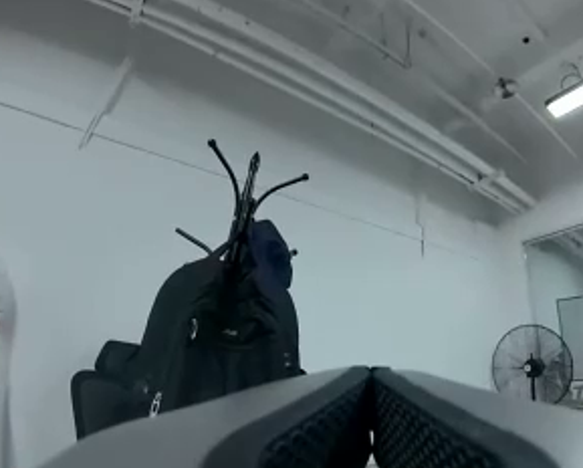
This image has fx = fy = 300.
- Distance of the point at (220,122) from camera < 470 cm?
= yes
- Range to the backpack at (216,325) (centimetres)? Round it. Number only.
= 59
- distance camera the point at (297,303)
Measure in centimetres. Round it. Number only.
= 183
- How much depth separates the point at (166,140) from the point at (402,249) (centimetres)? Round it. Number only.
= 55
